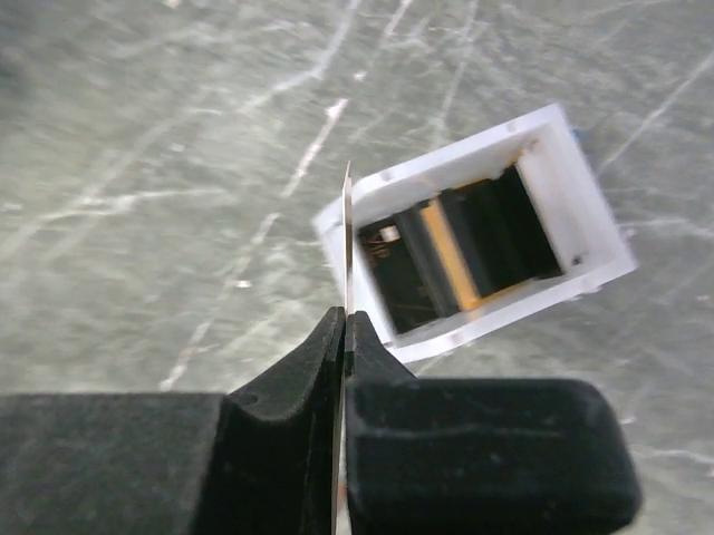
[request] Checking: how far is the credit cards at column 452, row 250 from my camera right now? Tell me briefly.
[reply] 340 mm.
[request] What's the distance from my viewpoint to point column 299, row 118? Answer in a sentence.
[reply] It's 368 mm away.
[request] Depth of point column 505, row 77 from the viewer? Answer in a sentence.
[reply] It's 372 mm away.
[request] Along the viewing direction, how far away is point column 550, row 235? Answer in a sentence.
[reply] That's 305 mm.
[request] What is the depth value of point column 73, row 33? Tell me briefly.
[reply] Somewhere near 378 mm.
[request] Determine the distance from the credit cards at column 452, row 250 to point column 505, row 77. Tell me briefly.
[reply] Looks like 161 mm.
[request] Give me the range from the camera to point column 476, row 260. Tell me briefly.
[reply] Approximately 340 mm.
